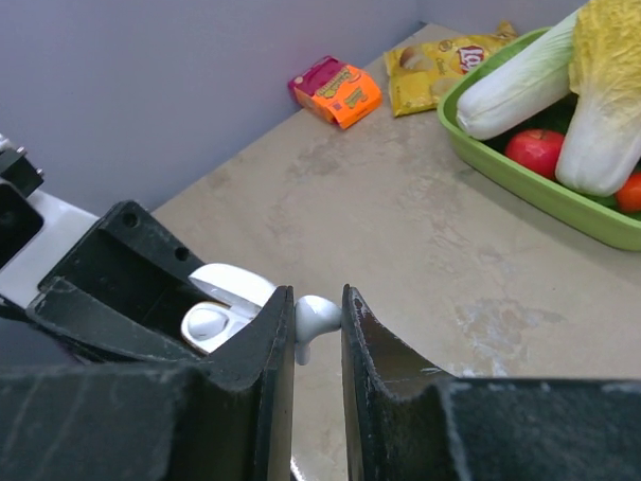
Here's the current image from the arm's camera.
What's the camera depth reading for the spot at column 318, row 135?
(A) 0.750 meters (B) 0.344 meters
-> A
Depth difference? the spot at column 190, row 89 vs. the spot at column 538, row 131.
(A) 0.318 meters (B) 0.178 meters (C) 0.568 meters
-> B
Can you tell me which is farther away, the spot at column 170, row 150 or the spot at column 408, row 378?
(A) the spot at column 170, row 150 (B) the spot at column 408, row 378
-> A
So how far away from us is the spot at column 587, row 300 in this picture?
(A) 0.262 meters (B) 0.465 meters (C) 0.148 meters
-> B
